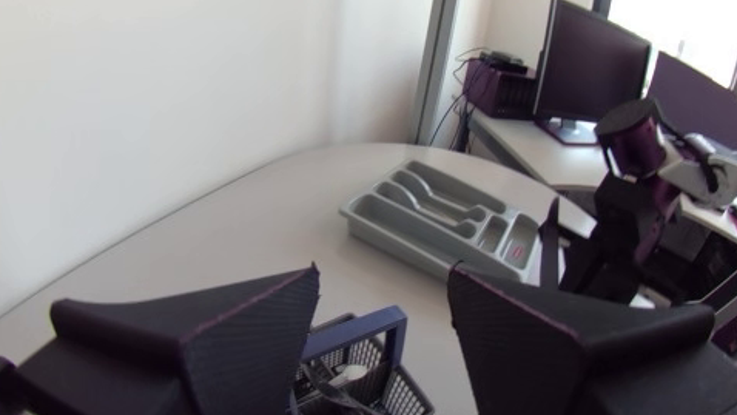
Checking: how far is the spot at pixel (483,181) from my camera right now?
90.5 centimeters.
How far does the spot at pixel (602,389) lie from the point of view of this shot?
3.7 centimeters.
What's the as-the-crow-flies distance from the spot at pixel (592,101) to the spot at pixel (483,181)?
75.6 centimeters.
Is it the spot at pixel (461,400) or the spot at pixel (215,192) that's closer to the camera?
The spot at pixel (461,400).
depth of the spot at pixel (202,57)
58.6 centimeters.
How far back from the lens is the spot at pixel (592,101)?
117.3 centimeters.
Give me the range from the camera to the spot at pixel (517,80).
126.3 centimeters.
